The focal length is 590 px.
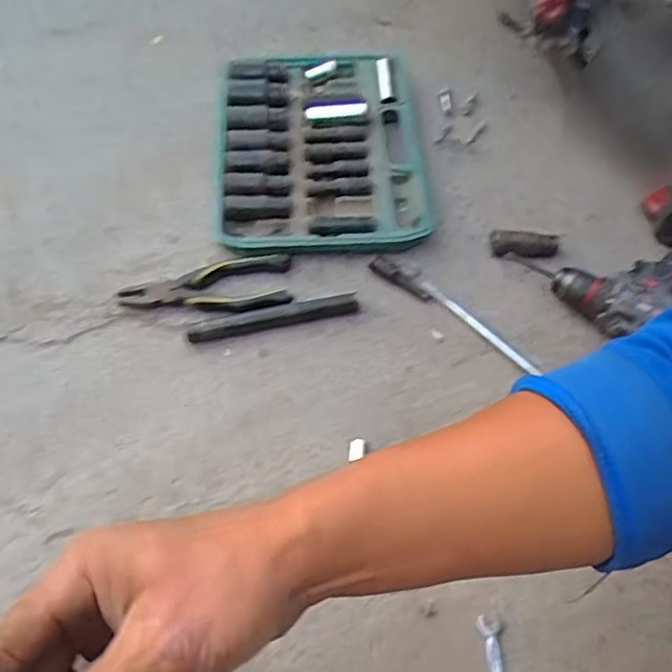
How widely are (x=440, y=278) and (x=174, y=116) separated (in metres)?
0.428

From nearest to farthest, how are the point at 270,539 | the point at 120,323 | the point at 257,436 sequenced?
the point at 270,539
the point at 257,436
the point at 120,323

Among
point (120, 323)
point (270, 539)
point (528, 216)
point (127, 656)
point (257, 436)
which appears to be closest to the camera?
point (127, 656)

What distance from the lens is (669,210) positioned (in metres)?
0.686

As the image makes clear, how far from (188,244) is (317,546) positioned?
519mm

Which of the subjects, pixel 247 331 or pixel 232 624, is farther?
pixel 247 331

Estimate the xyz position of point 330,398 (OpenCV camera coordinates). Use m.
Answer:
(-0.006, 0.064, 0.607)

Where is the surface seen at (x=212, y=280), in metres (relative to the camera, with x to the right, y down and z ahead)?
(-0.139, -0.063, 0.662)

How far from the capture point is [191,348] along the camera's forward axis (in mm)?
630

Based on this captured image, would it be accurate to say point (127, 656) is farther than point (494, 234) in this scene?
No

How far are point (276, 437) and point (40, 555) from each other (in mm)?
234

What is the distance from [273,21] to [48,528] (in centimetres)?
84.6

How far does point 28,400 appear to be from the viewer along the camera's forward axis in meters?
0.607

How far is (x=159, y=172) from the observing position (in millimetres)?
764

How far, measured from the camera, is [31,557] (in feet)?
1.710

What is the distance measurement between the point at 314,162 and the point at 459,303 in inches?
9.90

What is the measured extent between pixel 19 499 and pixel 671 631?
0.595 metres

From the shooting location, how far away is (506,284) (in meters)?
0.673

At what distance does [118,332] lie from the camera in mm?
642

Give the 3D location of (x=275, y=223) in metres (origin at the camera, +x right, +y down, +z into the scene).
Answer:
(-0.071, -0.133, 0.697)

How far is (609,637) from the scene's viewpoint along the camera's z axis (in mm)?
501

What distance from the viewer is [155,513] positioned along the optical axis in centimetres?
54.7

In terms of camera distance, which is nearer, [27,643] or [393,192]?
[27,643]
